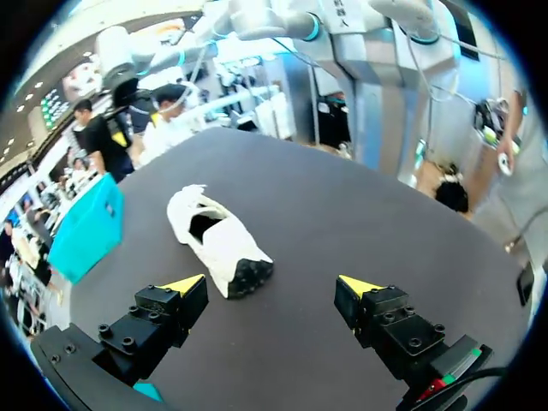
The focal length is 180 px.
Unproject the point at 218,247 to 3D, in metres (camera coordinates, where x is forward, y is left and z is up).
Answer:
(0.193, 0.060, -0.042)

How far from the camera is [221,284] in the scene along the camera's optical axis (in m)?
0.246

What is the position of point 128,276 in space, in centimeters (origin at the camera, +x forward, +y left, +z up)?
(29.7, 32.8, -15.2)

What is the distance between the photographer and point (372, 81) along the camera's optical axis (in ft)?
1.439

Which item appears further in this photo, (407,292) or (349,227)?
(349,227)

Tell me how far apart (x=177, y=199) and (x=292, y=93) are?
194.2 centimetres

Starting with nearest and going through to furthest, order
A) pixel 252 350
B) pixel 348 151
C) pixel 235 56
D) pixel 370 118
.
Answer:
1. pixel 252 350
2. pixel 370 118
3. pixel 235 56
4. pixel 348 151

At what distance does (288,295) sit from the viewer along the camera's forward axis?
9.25 inches

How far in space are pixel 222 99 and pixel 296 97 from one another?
1120 millimetres

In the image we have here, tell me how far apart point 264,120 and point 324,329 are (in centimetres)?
217.5

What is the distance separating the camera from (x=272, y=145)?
0.605 m

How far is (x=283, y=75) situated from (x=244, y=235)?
206.1 centimetres

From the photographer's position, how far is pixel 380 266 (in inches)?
9.17

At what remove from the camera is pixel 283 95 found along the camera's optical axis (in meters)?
1.826

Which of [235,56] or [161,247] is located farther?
[235,56]

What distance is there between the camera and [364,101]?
52.9 centimetres

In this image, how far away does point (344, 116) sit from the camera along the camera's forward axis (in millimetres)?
1743

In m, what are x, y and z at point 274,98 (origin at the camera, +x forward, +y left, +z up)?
(1.880, -0.026, 1.329)

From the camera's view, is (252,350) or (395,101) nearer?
(252,350)

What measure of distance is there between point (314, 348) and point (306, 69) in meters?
2.242

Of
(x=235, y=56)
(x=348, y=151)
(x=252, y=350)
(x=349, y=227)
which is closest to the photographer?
(x=252, y=350)

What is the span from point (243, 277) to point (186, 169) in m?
0.551

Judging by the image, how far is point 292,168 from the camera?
476mm
